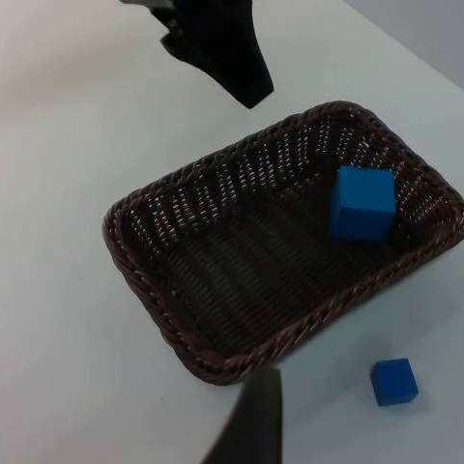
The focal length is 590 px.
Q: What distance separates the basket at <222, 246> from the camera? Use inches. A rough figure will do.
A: ~22 in
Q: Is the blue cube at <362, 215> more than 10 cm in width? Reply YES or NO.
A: NO
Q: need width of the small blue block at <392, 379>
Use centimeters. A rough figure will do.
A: ~3 cm
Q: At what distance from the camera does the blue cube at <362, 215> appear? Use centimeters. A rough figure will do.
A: ~53 cm
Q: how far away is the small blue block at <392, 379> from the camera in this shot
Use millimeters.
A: ~482 mm
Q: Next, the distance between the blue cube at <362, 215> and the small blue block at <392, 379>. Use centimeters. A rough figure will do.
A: ~15 cm
